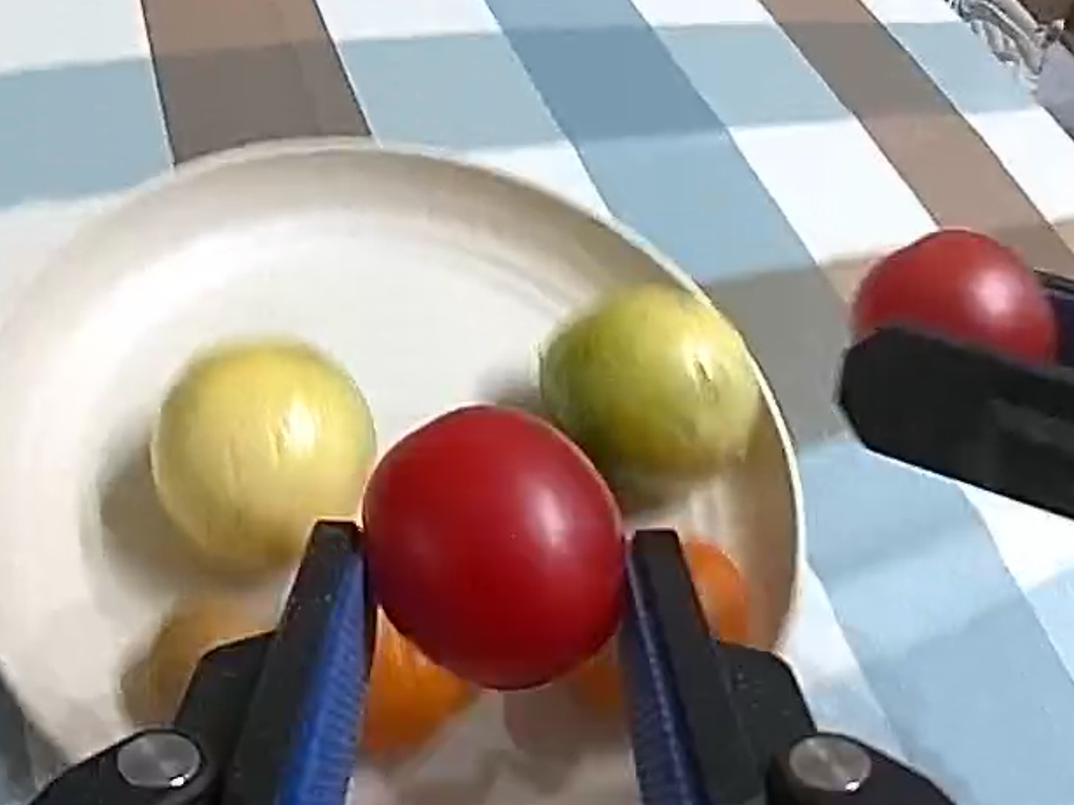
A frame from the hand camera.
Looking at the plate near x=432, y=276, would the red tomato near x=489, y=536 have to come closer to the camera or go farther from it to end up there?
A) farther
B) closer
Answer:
A
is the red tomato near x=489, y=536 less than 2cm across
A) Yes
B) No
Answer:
B
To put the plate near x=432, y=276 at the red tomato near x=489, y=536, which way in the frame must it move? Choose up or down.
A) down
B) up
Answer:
A
